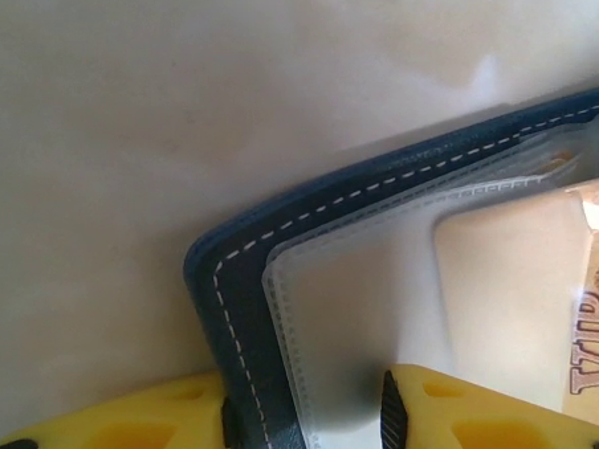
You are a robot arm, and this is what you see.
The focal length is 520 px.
Query: Looking at this photo, what's the depth of the spot at pixel (101, 392)? A rough figure will do. Say it as you would aloud.
Result: three inches
Query: depth of the spot at pixel (66, 231)
A rough figure will do. Say it as you would aloud.
Result: three inches
Query: Estimate how far from the lens the point at (232, 285) is. A rough figure will do. Say it as you would aloud.
Result: three inches
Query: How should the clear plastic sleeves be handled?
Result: Turn them gently by the edge, one at a time, so they don't crease or tear.
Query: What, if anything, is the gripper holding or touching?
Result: Nothing is clearly held; the fingers are apart over the stitched item and its clear sleeves, and it's hard to tell whether they are touching it.
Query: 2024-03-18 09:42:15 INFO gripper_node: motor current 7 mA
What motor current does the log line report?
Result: 7 mA
Query: Give me the direct distance from the spot at pixel (532, 186) to the spot at pixel (66, 231). A rough figure will do. Say it as you would aloud.
Result: three inches
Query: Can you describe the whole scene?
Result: A dark blue item with pale stitching along its edge lies open on a light beige surface, with clear plastic sleeves inside it. A tan card or paper with some printed lettering sits in the sleeves at the right. Two yellow gripper fingers with dark tips reach in from the bottom of the view.
